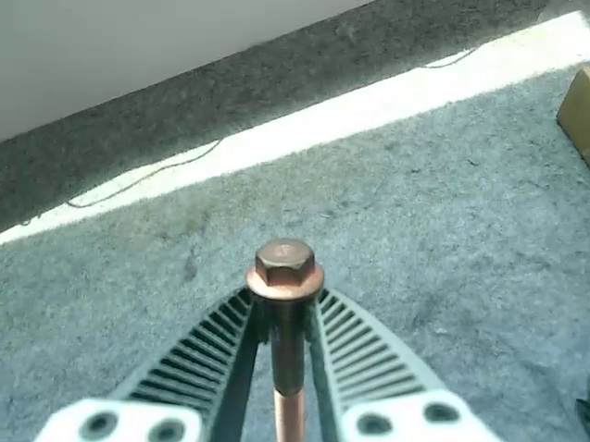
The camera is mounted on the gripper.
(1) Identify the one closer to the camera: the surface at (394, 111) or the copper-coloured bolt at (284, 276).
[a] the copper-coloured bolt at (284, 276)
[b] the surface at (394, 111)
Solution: a
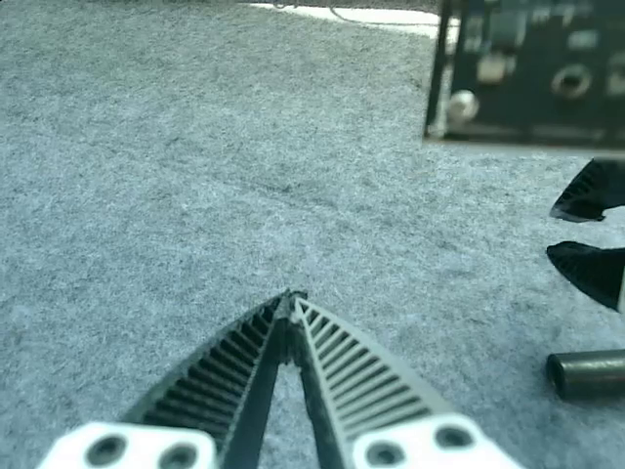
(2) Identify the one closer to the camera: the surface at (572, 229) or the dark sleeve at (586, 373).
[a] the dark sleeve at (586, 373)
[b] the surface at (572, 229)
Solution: a
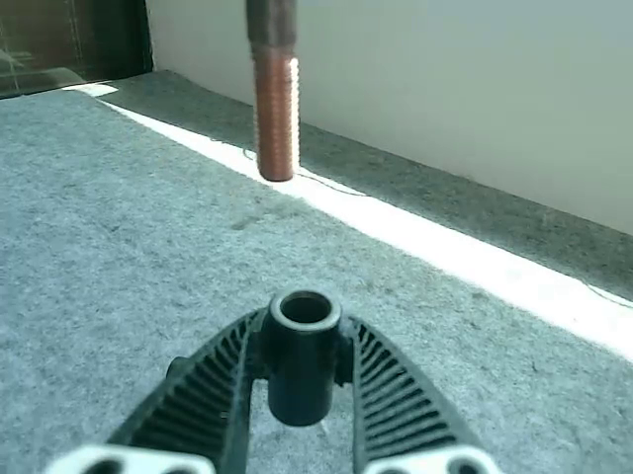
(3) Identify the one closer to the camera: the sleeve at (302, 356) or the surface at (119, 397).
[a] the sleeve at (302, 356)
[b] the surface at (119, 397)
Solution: a
